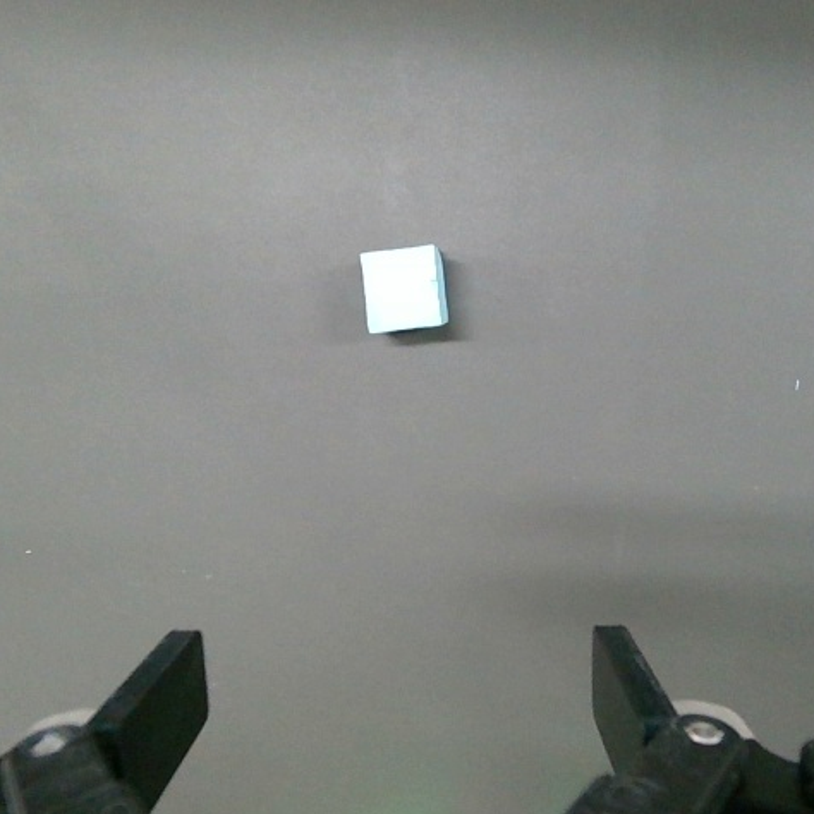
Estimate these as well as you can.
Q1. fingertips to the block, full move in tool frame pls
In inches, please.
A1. 0.9 left, then 5.5 up, then 14.3 forward

